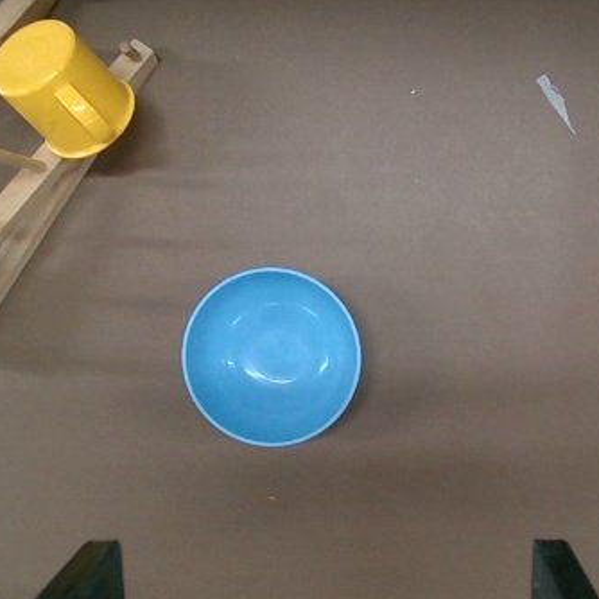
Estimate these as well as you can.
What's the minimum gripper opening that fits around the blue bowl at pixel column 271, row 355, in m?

about 0.136 m

